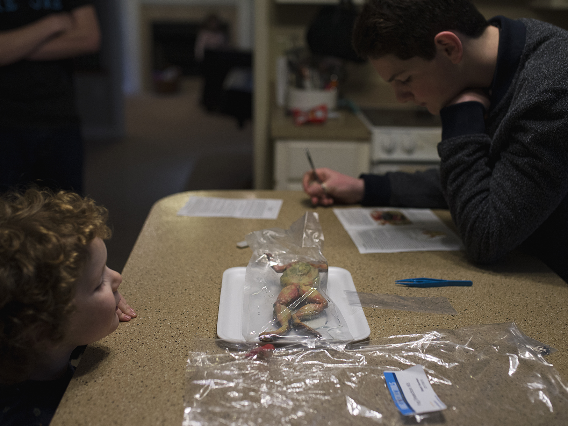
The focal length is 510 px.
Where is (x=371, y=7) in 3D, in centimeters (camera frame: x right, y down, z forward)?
(18, -43, 108)

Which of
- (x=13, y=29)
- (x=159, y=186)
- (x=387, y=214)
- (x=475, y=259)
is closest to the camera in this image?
(x=475, y=259)

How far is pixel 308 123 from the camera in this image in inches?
91.3

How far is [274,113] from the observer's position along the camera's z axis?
2519 mm

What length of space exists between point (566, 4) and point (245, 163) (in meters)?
3.05

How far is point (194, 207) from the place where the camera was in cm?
133

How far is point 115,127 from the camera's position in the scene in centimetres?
553

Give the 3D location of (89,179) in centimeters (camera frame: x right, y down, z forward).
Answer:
(-158, -27, 423)

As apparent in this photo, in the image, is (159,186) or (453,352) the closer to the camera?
(453,352)

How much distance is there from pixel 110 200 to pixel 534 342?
3476 mm

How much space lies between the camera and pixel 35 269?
0.63m

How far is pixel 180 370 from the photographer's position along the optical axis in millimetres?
686

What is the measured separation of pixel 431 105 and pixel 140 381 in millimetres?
865

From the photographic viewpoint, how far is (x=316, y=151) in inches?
88.2

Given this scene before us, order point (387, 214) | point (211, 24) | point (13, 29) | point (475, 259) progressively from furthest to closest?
point (211, 24) → point (13, 29) → point (387, 214) → point (475, 259)

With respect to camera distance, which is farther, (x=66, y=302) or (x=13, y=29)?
(x=13, y=29)

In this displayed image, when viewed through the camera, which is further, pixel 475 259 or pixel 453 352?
pixel 475 259

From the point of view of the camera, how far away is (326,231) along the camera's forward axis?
46.6 inches

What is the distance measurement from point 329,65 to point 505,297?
75.0 inches

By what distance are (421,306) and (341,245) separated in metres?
0.29

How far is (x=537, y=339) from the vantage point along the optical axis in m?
0.75

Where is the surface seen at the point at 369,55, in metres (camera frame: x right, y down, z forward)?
(0.19, -0.35, 1.13)

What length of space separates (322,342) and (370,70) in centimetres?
237
